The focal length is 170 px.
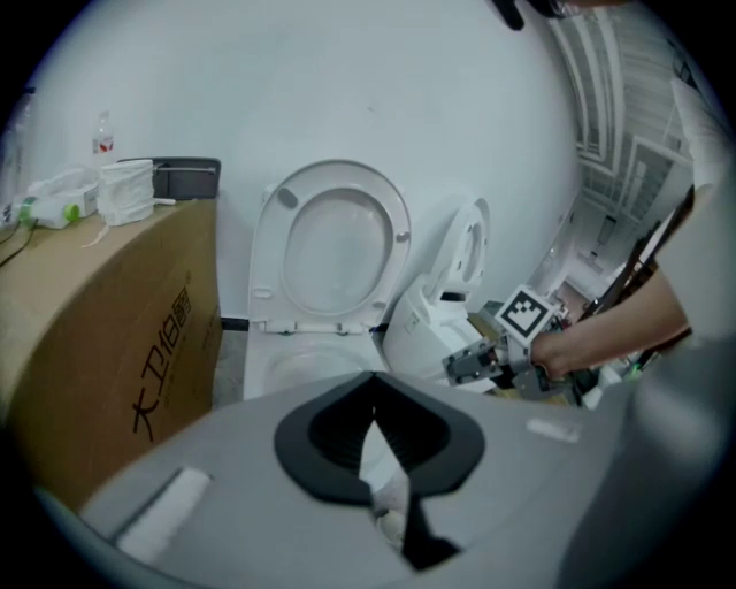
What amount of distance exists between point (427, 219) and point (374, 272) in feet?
1.72

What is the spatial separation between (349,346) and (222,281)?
57.9cm

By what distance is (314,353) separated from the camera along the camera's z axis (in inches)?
18.85

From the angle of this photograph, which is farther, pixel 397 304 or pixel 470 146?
pixel 397 304

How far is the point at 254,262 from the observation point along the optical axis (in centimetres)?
30.2

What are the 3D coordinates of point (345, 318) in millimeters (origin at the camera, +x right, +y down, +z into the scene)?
(-66, 85, 483)

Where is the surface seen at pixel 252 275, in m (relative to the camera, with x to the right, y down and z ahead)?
(-0.234, -0.025, 0.310)

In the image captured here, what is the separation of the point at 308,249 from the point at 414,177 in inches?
22.46

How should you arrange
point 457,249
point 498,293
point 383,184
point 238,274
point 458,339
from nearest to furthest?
1. point 383,184
2. point 238,274
3. point 457,249
4. point 458,339
5. point 498,293

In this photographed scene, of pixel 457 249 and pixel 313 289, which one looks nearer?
pixel 313 289

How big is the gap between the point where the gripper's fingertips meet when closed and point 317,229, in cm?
31.0

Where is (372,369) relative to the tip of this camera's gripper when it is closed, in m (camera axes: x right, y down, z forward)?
(0.001, 0.175, 0.347)

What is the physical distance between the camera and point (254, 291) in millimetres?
327

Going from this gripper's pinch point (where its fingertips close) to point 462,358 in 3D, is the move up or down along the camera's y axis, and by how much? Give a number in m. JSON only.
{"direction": "down", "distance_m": 0.068}

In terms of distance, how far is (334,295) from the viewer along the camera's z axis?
43.6 centimetres

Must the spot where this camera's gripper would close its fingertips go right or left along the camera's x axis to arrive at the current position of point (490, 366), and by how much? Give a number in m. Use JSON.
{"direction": "right", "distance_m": 0.184}

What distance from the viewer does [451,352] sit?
0.65 meters

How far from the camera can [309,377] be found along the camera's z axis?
19.80 inches

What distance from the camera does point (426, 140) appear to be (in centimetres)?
55.5

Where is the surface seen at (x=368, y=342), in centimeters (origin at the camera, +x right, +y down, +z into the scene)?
(-0.1, 17.2, 53.7)

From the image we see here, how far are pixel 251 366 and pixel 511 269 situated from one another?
2.21 m

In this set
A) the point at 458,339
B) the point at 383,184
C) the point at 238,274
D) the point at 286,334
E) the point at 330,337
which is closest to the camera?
the point at 383,184

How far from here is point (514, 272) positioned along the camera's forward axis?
1.63 meters

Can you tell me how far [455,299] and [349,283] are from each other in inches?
27.65

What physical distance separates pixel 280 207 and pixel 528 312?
17.01 inches

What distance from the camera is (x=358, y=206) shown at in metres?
0.35

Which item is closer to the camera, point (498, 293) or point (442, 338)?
point (442, 338)
